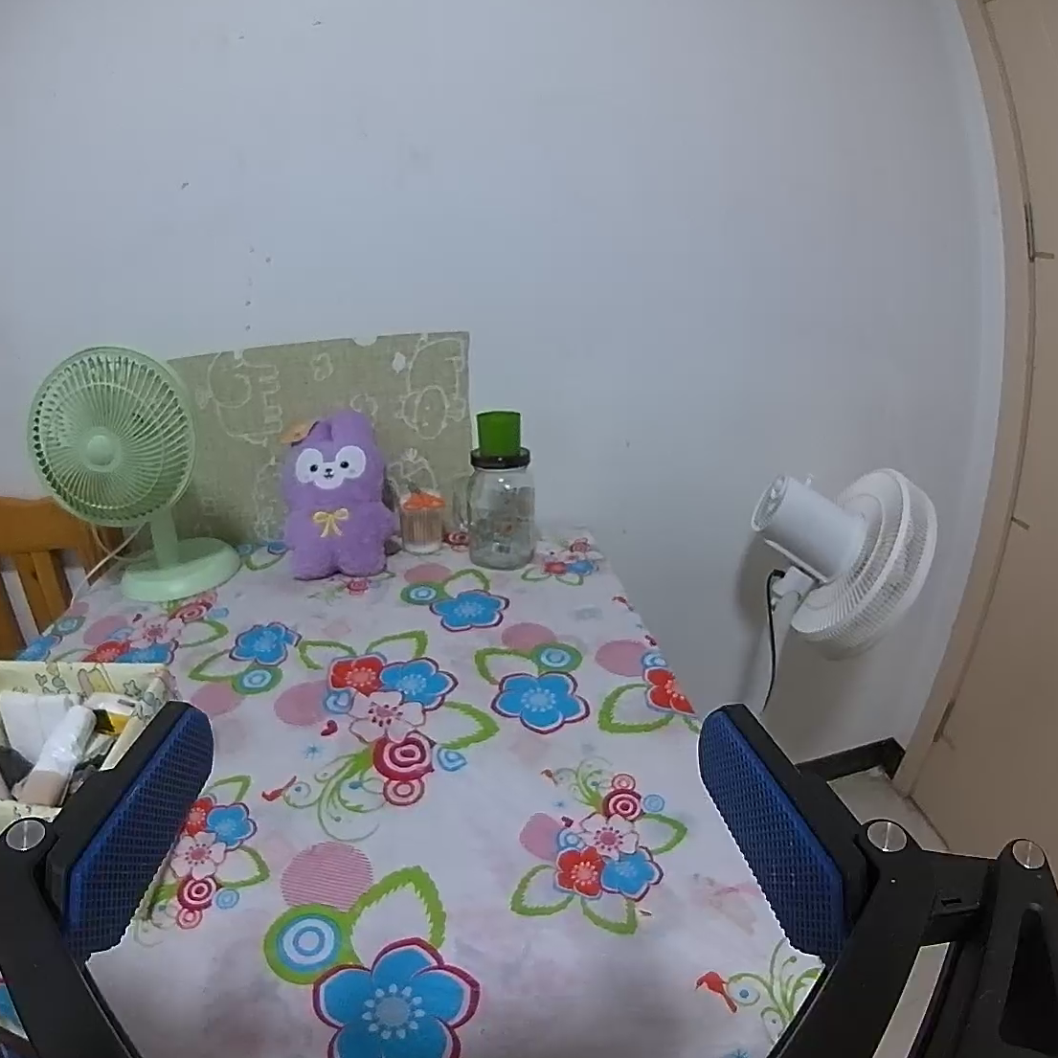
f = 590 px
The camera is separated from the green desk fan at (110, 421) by 0.558 metres.
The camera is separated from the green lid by 0.670 metres.
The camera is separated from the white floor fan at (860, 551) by 0.669 metres.
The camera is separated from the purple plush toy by 0.705 metres.
